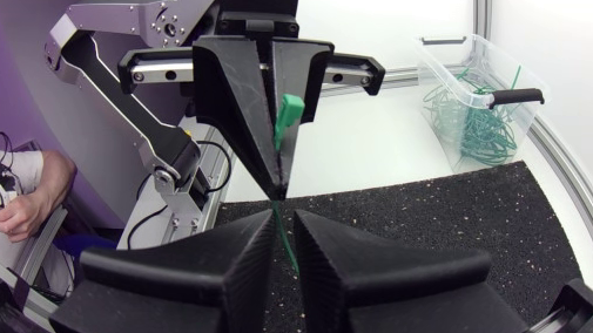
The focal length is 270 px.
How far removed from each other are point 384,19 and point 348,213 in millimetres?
498

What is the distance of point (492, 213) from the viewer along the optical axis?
1.089ft

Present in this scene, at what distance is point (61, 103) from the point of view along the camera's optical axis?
0.825m

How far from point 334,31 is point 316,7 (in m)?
0.077

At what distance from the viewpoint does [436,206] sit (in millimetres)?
373

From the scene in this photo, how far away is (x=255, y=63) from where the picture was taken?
11.1 cm

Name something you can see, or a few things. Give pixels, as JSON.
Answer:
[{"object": "transparent plastic bin", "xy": [523, 127]}]

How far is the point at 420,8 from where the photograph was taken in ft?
1.789

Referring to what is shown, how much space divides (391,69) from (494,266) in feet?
1.859

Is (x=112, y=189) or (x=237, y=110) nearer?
(x=237, y=110)

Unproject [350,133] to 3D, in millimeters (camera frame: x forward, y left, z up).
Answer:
(569, -117, 72)

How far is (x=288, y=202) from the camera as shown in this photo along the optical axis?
0.446 metres

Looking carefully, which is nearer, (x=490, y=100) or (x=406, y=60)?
(x=490, y=100)

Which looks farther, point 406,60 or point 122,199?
point 122,199

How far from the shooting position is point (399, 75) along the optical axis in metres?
0.655

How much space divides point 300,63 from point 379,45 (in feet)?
2.029

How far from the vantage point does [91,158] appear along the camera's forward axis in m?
1.044

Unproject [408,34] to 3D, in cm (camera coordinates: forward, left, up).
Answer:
(59.9, -29.9, 34.2)
